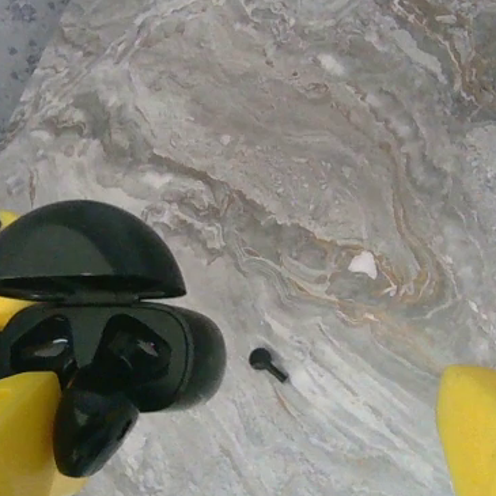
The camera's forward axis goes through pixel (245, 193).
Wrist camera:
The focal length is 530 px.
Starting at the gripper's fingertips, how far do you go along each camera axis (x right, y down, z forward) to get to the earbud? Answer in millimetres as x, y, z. (-26, 1, -5)
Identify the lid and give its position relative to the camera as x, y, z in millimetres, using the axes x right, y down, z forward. (-30, 11, 92)
